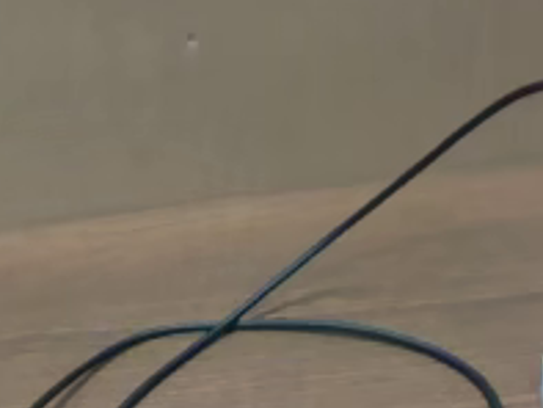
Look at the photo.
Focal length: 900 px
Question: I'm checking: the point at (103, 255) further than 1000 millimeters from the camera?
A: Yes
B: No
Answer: B

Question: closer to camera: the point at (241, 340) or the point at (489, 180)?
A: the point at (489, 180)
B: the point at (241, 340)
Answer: B

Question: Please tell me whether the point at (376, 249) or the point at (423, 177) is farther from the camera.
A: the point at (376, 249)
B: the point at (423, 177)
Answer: B

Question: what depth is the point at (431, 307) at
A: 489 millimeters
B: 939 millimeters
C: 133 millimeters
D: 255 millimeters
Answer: A

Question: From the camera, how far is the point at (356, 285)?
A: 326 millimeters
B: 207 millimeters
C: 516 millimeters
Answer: C

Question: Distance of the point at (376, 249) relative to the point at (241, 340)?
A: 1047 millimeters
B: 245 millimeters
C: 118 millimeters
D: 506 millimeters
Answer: C

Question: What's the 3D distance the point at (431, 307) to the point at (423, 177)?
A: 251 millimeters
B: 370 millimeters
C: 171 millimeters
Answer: C

